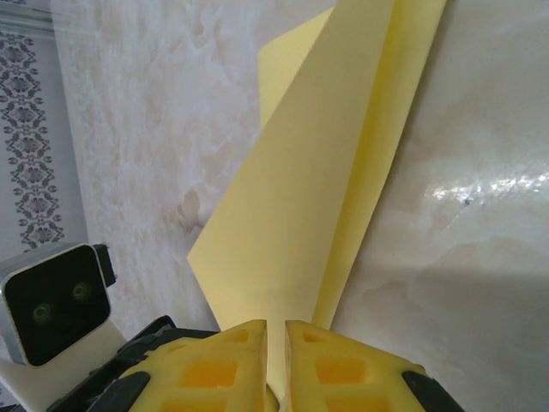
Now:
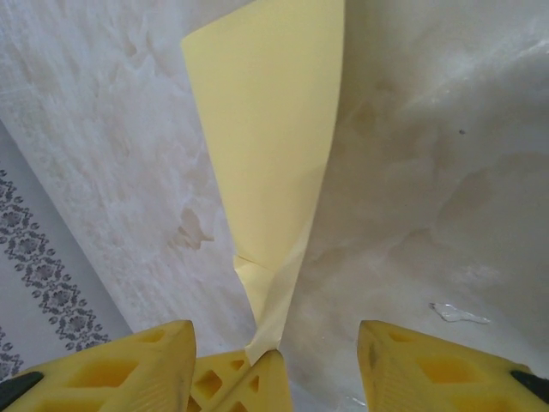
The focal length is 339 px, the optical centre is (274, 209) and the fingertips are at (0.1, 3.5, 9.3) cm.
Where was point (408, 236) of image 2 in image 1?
[386, 284]
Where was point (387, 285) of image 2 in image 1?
[350, 325]
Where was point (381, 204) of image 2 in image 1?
[371, 246]
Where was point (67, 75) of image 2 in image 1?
[133, 33]
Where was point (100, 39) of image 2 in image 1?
[175, 11]
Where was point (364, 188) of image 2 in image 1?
[361, 225]
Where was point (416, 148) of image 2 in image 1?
[422, 204]
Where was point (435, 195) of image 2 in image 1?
[423, 253]
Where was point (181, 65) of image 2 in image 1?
[237, 58]
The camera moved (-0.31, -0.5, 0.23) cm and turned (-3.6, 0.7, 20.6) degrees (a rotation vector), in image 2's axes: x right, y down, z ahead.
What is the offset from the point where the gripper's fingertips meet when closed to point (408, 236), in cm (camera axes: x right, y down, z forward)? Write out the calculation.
Same point in image 1: (386, 284)
Lens distortion: small
Corrected for the turn = (386, 284) rotated by (3.6, -0.7, -20.6) degrees = (396, 219)
Disparity in y = 219 - 236 = -17 px
Pixels from centre = 219 - 209 = 10 px
Depth = (focal length · move down - pixels from centre · move ahead) / disparity = (339 · (-0.5) - 10 · 0.23) / (-17) = (-169.5 - 2.3) / (-17) = -171.8 / (-17) = 10.1 cm
Right of the camera = (x - centre x) · depth / focal length = (408 - 274) · 10.1 / 339 = 4.0 cm
Down from the camera = (y - centre y) · depth / focal length = (236 - 209) · 10.1 / 339 = 0.8 cm
From the fingertips = (right, down, depth) - fingertips = (4.0, 0.8, 10.1) - (0.1, 3.5, 9.3) = (3.9, -2.7, 0.8) cm
Between the fingers? no
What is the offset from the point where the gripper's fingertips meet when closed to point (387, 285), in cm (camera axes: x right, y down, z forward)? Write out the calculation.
Same point in image 1: (350, 325)
Lens distortion: small
Corrected for the turn = (350, 325) rotated by (3.6, -0.7, -20.6) degrees = (376, 269)
Disparity in y = 269 - 285 = -16 px
Pixels from centre = 269 - 209 = 60 px
Depth = (focal length · move down - pixels from centre · move ahead) / disparity = (339 · (-0.5) - 60 · 0.23) / (-16) = (-169.5 - 13.8) / (-16) = -183.3 / (-16) = 11.5 cm
Right of the camera = (x - centre x) · depth / focal length = (387 - 274) · 11.5 / 339 = 3.8 cm
Down from the camera = (y - centre y) · depth / focal length = (285 - 209) · 11.5 / 339 = 2.6 cm
From the fingertips = (right, down, depth) - fingertips = (3.8, 2.6, 11.5) - (0.1, 3.5, 9.3) = (3.7, -0.9, 2.2) cm
Between the fingers? no
